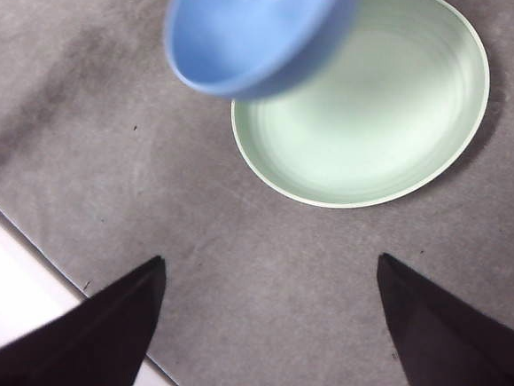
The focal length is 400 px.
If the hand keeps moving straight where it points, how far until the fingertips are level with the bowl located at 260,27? Approx. 22.5 cm
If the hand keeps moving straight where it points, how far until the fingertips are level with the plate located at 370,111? Approx. 22.0 cm
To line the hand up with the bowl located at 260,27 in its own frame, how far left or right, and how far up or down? 0.9 cm to the left, then 6.4 cm up
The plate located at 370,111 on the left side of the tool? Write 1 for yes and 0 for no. 0
